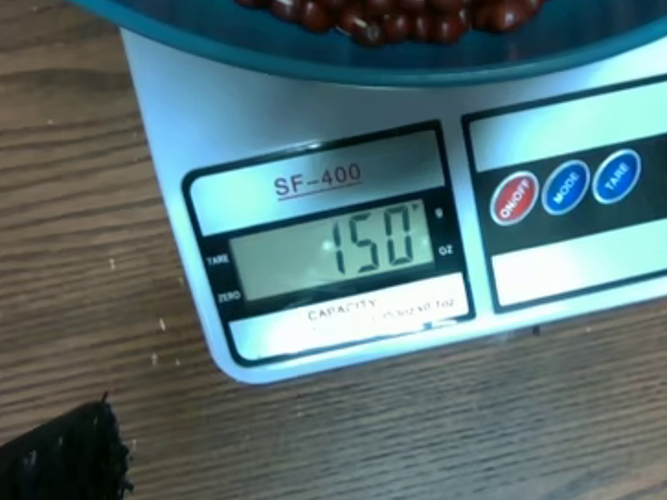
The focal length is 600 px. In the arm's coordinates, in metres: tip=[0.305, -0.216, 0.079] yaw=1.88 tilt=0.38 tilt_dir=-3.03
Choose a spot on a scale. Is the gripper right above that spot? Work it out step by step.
Scale: at (434, 227)
Going straight down, the gripper lands at: (394, 327)
Gap right in the picture ≈ 0.010 m
Gap up in the picture ≈ 0.028 m
Picture right, in the arm's axes = (cos(yaw), sin(yaw)) = (cos(1.88), sin(1.88)) = (-0.304, 0.953)
Picture up, in the arm's axes = (-sin(yaw), cos(yaw)) = (-0.953, -0.304)
Move = gap right * picture right + gap up * picture up = 0.010 * (-0.304, 0.953) + 0.028 * (-0.953, -0.304) = (-0.030, 0.001) m
Target = tip + move = (0.305, -0.216) + (-0.030, 0.001) = (0.275, -0.215) m
Length of the move = sqrt((-0.030)^2 + 0.001^2) = 0.030 m
Lined up (within 0.02 m)? 0.030 >= 0.02, so no
